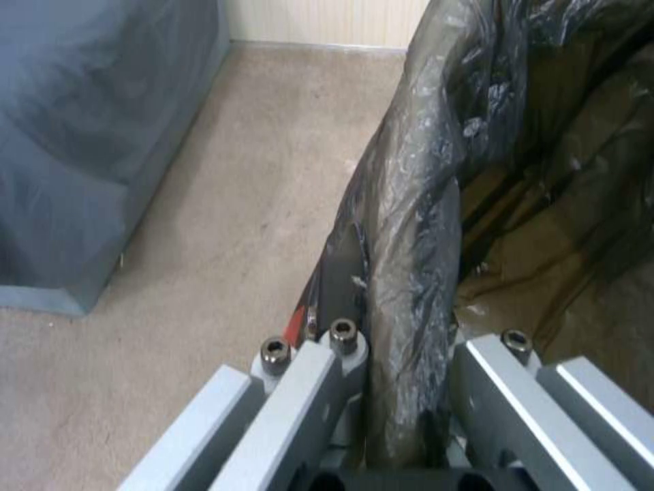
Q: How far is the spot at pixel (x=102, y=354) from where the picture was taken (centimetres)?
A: Approximately 53.8 cm.
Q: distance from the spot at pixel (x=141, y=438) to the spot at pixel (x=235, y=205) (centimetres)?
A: 36.2 cm or so.
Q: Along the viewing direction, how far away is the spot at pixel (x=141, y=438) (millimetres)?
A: It's 474 mm away.
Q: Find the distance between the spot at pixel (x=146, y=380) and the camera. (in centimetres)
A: Maybe 51.7 cm.
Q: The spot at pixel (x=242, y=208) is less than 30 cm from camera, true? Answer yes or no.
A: no
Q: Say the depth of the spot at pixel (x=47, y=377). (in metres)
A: 0.521 m or so.
